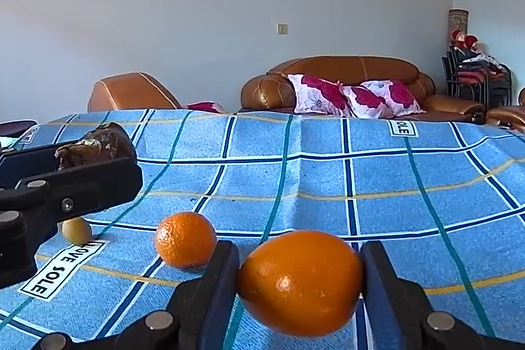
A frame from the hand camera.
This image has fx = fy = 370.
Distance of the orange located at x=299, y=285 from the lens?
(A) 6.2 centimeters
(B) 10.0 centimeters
B
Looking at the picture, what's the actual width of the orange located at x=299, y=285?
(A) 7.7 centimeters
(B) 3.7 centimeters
B
